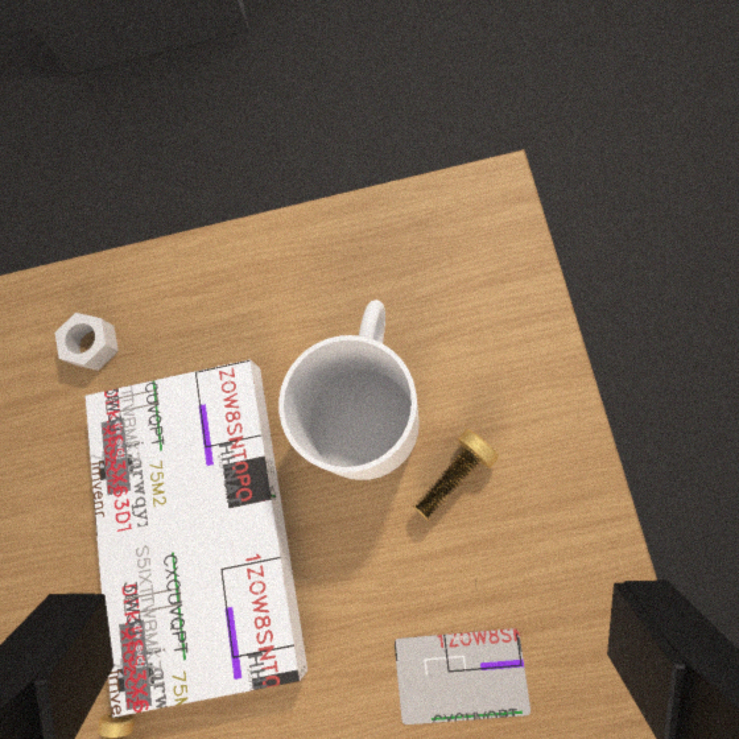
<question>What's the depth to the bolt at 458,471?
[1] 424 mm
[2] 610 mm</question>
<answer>1</answer>
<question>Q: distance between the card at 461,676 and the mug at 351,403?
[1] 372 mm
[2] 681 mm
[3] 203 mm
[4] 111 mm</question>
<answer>3</answer>
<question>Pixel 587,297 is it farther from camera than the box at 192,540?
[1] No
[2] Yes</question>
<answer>2</answer>
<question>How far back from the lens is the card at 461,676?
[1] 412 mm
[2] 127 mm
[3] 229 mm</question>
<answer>1</answer>
